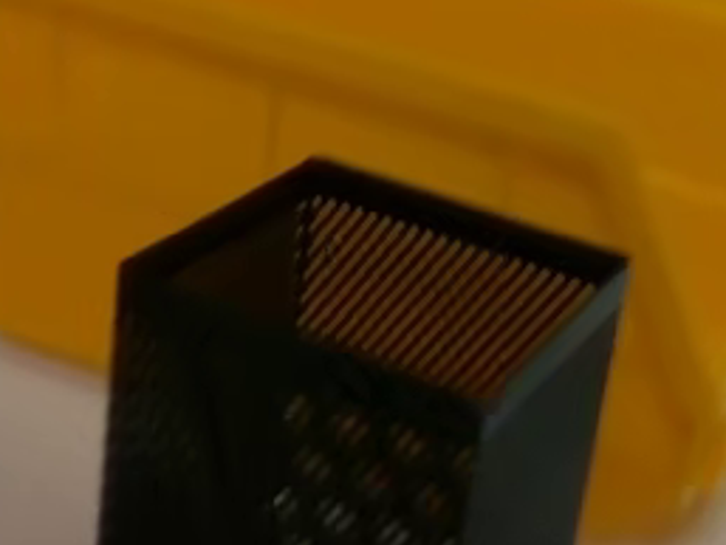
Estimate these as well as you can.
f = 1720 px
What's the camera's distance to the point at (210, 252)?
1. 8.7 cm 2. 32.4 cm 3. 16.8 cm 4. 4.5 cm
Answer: 2
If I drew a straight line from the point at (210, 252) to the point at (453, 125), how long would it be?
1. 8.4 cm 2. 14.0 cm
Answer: 1
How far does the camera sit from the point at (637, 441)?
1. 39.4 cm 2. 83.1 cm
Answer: 1
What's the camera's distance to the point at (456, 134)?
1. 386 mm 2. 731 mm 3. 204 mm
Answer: 1
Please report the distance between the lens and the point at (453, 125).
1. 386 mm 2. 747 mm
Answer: 1
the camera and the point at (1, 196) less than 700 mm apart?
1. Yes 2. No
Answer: 1
